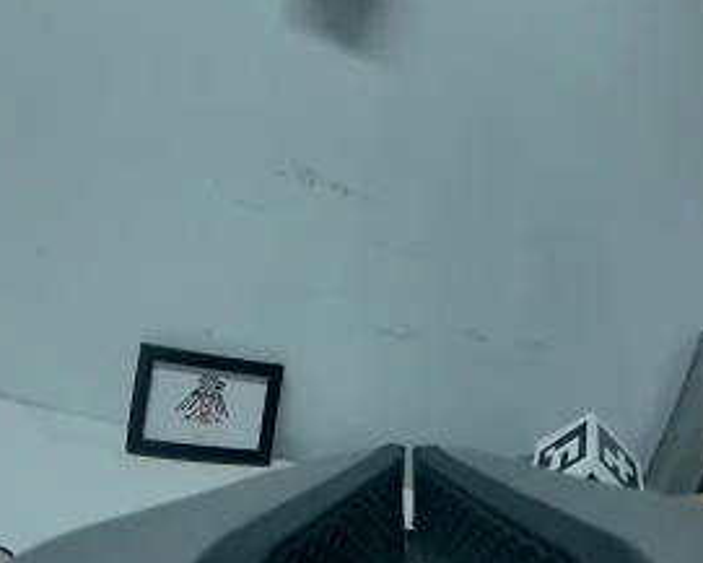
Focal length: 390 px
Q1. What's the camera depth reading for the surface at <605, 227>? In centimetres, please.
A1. around 54 cm

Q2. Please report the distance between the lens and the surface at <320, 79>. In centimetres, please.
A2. around 38 cm

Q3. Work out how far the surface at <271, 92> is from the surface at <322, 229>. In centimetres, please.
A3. around 16 cm

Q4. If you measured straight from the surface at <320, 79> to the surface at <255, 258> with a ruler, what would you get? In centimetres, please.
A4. around 20 cm

